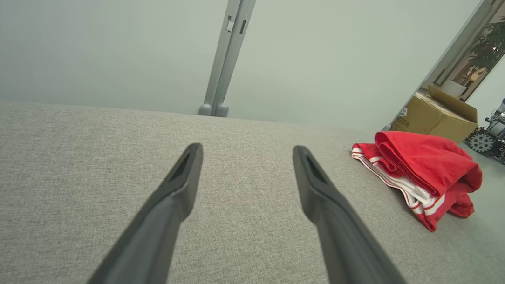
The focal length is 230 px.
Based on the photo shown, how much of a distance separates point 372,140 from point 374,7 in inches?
17.31

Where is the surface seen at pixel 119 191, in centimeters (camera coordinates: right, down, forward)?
(-12.3, 4.6, 20.4)

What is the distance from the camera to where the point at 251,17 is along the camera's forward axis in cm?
58.3

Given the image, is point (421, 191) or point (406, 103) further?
point (406, 103)

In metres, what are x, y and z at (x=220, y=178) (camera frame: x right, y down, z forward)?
(-0.037, 0.042, 0.263)

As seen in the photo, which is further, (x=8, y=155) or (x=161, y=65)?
(x=161, y=65)

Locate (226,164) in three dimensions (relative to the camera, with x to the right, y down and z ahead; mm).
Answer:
(-33, 27, 286)

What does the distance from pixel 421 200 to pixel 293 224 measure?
0.224 m

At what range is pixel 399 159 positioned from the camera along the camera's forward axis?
37.7cm

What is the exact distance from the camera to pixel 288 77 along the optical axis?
735 mm

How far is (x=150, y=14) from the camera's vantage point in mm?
476

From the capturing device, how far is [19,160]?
0.190 meters

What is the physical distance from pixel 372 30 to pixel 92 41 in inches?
30.92

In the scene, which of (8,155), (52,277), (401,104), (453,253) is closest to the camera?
(52,277)

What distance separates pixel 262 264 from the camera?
198 millimetres

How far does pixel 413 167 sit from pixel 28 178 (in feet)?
1.606

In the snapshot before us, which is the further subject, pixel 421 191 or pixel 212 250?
pixel 421 191

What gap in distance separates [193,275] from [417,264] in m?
0.261

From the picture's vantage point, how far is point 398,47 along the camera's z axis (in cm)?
81.6

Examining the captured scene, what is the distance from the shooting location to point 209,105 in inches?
26.97

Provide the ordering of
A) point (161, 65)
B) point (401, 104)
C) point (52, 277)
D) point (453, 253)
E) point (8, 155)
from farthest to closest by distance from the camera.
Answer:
point (401, 104) > point (161, 65) > point (453, 253) > point (8, 155) > point (52, 277)

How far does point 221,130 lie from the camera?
348 mm

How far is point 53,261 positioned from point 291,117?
77.7 cm
